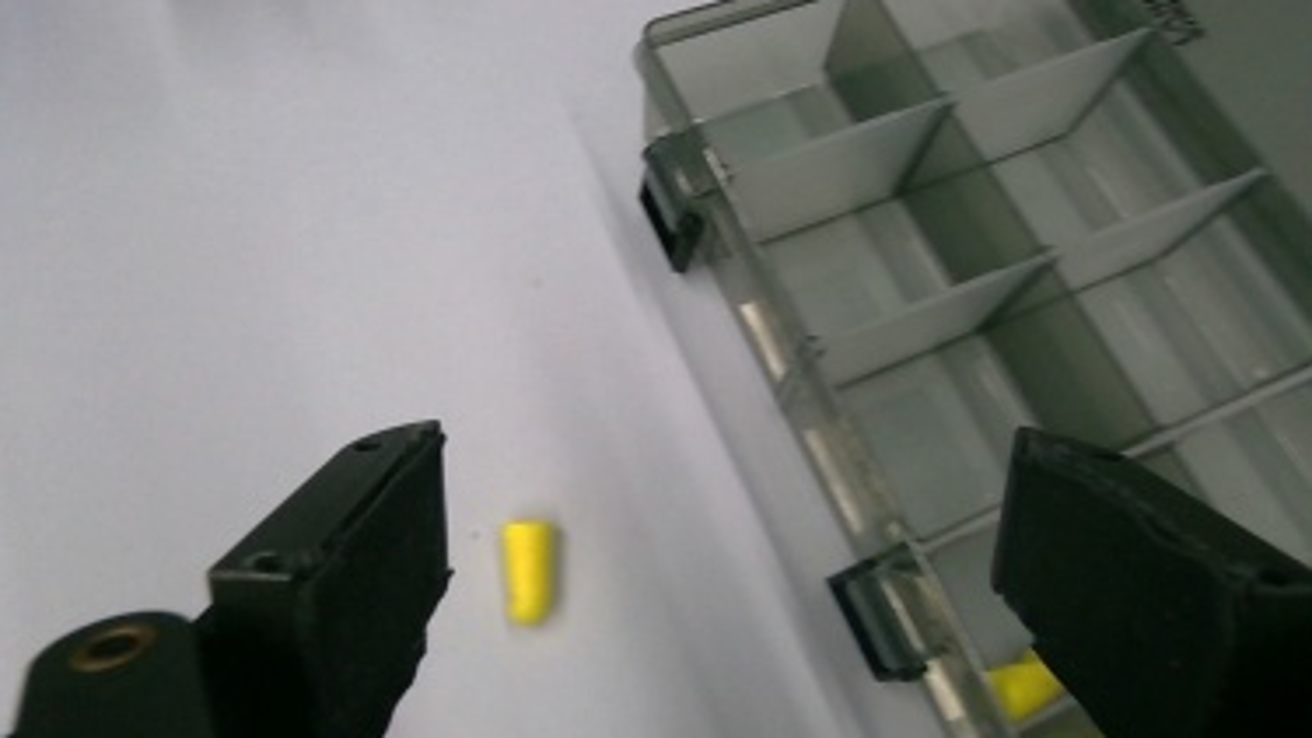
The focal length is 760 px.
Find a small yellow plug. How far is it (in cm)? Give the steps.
Pixel: (526, 533)
Edges: (528, 522), (528, 624)
Size in the image = 624 - 522 = 102 px
Actual size: about 2.4 cm
Depth = focal length * actual size / size in the image = 760 * 2.4 / 102 = 17.9 cm
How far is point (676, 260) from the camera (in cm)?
20.9
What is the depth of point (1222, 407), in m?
0.17
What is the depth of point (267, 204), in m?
0.23
